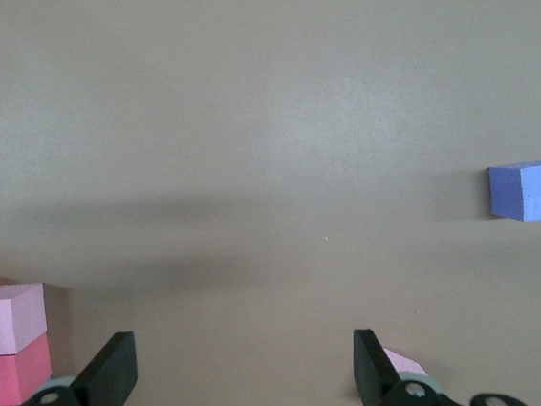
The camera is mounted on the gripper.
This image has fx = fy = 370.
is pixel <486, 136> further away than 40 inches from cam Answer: no
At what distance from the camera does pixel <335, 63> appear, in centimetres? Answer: about 43.5 centimetres
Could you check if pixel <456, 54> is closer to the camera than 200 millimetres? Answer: no
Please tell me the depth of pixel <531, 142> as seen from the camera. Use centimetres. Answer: about 44.8 centimetres
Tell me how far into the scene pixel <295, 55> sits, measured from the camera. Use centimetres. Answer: about 43.3 centimetres
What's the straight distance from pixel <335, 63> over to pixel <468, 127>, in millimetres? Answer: about 179 millimetres
